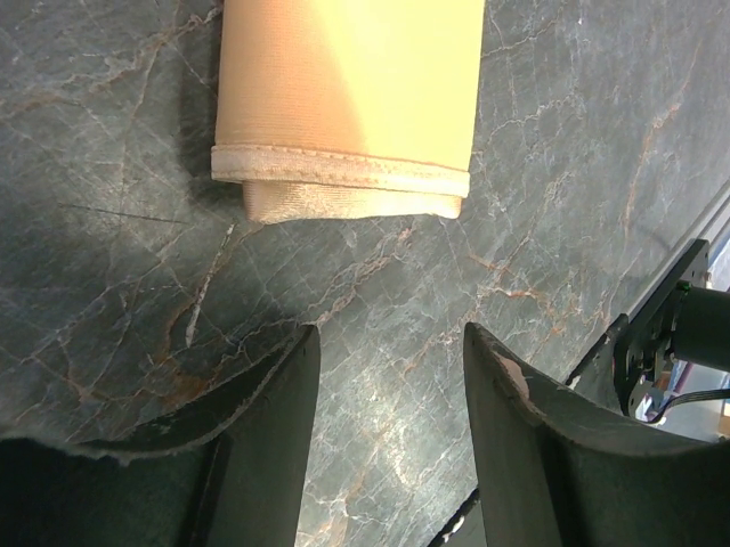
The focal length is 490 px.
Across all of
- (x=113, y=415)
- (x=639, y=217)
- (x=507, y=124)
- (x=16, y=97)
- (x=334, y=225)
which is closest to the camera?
(x=16, y=97)

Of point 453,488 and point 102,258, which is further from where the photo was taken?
point 453,488

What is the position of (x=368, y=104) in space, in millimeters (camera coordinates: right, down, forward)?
(1, -40, 117)

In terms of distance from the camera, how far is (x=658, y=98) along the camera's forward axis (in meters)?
0.322

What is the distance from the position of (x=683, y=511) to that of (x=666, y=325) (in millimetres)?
397

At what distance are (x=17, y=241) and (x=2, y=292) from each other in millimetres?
10

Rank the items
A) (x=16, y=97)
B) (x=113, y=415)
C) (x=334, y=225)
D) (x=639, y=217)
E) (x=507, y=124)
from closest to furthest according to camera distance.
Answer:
1. (x=16, y=97)
2. (x=113, y=415)
3. (x=334, y=225)
4. (x=507, y=124)
5. (x=639, y=217)

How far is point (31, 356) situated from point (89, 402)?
0.017 metres

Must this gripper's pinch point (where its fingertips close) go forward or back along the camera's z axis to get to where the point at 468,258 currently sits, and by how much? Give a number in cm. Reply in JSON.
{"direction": "forward", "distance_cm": 5.5}

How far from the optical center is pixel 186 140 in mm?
120

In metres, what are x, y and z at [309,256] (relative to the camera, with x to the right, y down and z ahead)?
(-0.016, -0.005, 0.149)

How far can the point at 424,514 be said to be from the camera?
8.39 inches

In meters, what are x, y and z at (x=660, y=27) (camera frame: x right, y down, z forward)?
(0.190, -0.158, 0.303)

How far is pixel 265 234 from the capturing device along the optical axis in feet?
0.452

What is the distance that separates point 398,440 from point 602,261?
18.9 centimetres

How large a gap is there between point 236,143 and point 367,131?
3.0 centimetres

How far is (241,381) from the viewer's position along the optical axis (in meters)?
0.101

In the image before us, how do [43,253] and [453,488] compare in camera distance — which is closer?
[43,253]

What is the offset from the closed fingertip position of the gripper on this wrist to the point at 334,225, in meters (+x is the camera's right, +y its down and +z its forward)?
(-0.017, -0.034, 0.004)

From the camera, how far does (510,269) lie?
22.7 centimetres

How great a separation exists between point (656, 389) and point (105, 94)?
0.431 metres

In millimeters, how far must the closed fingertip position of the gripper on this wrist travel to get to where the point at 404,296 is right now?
34

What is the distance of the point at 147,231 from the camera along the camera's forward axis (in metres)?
0.117

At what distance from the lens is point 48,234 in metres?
0.104

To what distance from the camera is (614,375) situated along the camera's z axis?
13.66 inches

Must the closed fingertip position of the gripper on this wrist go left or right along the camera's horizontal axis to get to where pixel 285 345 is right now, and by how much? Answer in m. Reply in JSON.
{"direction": "left", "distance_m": 0.027}
